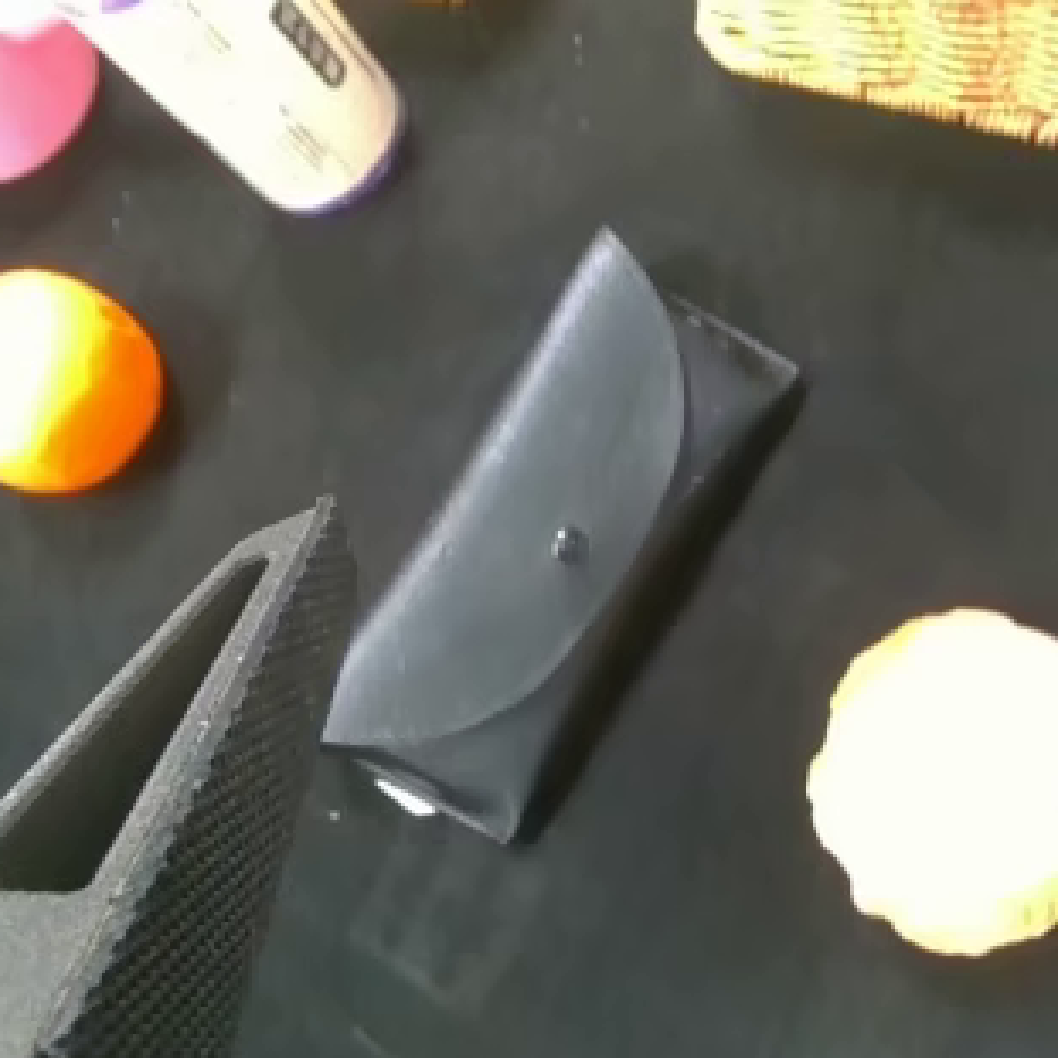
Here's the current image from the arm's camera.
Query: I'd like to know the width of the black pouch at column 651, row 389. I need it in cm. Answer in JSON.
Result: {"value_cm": 6.5}
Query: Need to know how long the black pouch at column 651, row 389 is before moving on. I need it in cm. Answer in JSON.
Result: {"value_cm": 17.1}
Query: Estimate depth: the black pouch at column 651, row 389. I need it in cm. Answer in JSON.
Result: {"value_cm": 31.1}
